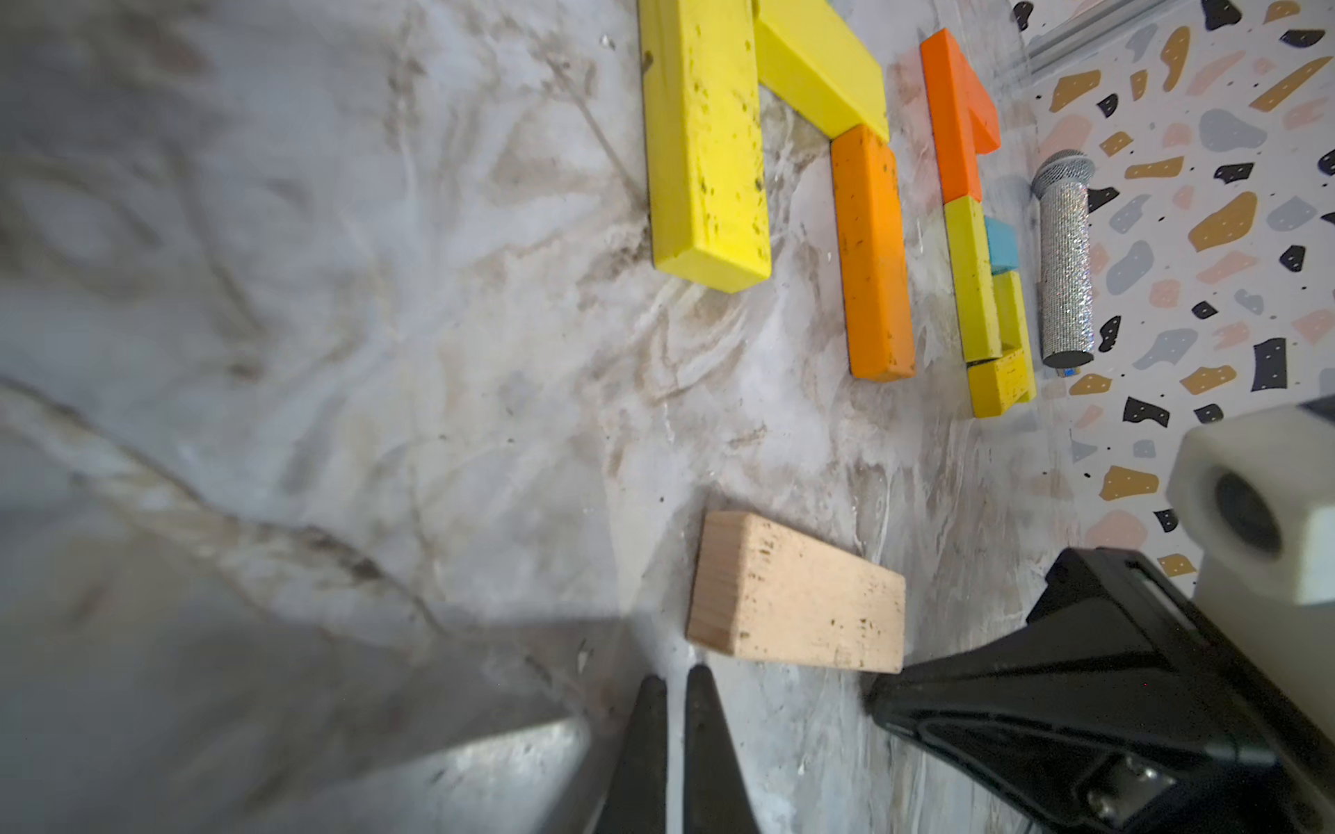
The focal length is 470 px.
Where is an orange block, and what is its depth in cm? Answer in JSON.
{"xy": [873, 265], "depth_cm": 17.1}
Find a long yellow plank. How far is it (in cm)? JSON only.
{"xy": [697, 39], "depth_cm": 10.6}
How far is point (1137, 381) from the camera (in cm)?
59.0
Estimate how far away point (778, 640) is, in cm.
10.8
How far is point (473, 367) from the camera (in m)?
0.080
